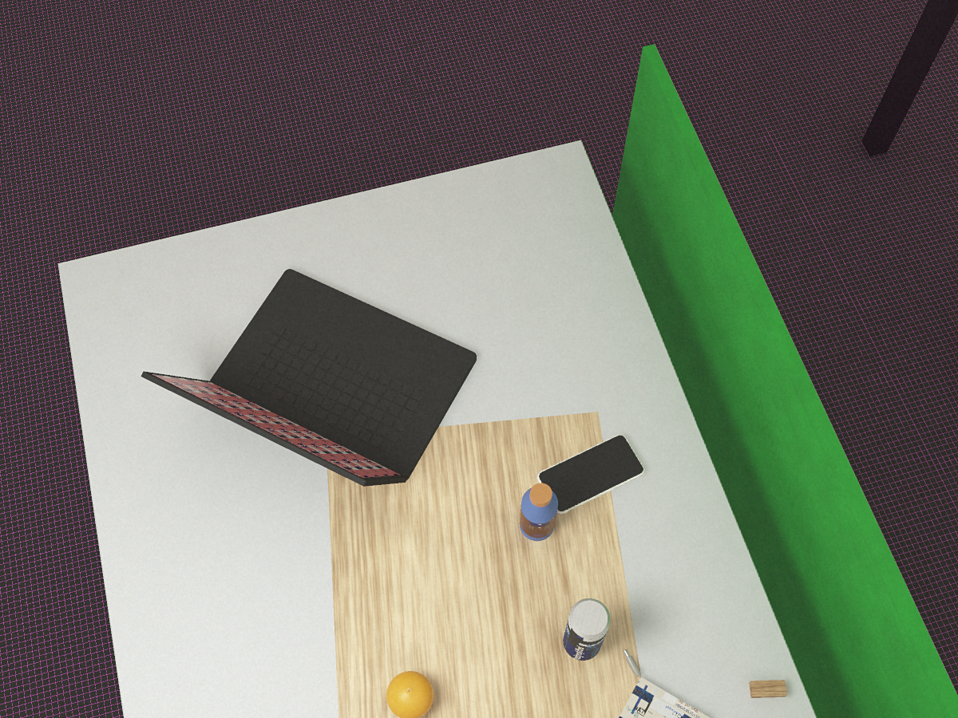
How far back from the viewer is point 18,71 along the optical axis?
9.708 ft

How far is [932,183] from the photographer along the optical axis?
9.180ft

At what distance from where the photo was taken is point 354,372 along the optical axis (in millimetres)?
1775

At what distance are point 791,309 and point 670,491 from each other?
3.545 ft

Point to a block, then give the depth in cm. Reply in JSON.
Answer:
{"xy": [767, 688], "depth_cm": 156.0}

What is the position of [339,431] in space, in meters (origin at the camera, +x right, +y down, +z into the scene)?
(-0.209, 0.109, 1.730)

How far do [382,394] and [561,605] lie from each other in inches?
16.34

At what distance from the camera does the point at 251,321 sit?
1.816 m

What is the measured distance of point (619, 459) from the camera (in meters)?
1.714

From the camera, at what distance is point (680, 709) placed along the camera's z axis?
154.7 centimetres

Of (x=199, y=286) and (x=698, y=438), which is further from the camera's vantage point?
(x=199, y=286)

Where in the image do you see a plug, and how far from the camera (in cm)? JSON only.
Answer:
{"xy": [632, 664], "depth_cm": 157.6}

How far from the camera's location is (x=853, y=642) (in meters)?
1.602

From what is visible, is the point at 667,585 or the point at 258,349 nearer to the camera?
the point at 667,585

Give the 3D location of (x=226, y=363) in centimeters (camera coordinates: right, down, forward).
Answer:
(-39.0, 0.7, 178.2)

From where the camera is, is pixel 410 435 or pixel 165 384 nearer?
pixel 165 384

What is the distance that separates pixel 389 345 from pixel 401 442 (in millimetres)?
165

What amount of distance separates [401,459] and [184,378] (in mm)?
336

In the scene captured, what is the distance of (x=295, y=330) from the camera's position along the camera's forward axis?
5.931ft
